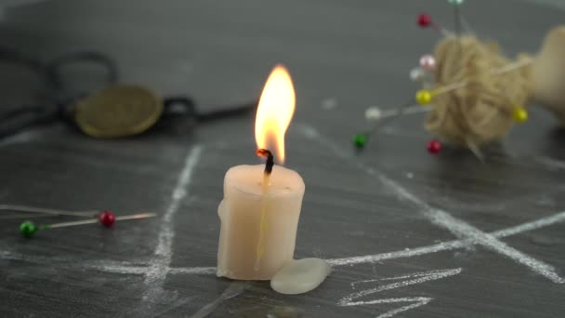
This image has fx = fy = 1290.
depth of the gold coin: 17.2 inches
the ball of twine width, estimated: 1.3 inches
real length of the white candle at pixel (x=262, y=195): 2.1 inches
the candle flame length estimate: 1.0 inches
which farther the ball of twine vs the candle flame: the ball of twine
